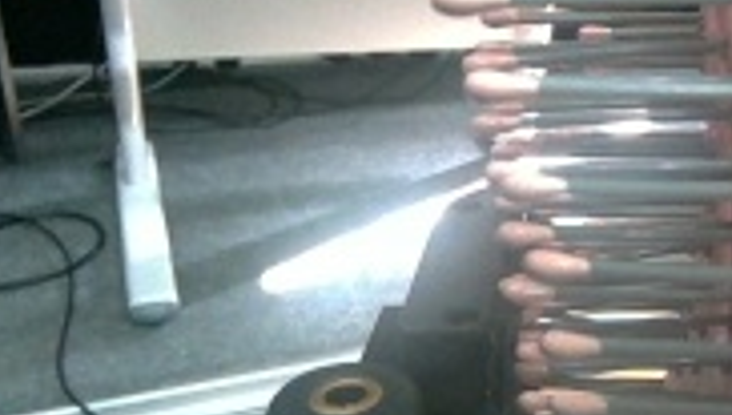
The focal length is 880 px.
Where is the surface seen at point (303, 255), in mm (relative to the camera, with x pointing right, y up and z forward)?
(-98, -84, 1565)

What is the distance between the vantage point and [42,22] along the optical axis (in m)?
1.757

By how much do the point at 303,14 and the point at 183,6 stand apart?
200 mm

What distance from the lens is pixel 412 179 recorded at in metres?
1.779

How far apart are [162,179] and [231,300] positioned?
0.373m

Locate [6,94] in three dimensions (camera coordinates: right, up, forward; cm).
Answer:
(-54.3, 17.4, 151.7)

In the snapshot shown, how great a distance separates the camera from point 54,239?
158.2 cm

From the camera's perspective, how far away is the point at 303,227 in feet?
5.374

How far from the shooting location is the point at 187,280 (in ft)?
4.928

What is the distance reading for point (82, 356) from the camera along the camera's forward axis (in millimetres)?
1355

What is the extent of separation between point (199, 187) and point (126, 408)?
549 mm

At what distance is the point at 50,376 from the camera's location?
1.325 meters

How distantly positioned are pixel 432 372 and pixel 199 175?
1711 mm

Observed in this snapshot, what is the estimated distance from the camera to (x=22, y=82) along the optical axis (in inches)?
75.15

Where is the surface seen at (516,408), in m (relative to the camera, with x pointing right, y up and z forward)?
(0.014, -0.019, 0.082)

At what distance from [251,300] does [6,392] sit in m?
0.358

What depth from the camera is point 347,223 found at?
5.419ft
